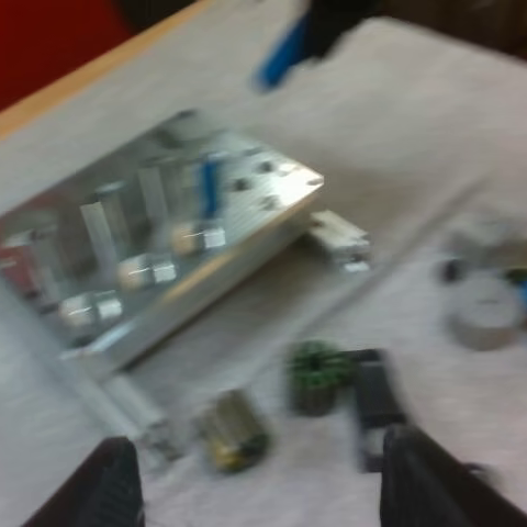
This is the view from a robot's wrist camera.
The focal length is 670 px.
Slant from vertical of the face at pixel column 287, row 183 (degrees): 89
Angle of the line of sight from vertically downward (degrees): 44
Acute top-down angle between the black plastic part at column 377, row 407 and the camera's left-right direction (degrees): 89
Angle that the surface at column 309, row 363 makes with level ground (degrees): 2
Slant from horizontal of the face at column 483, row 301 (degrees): 4
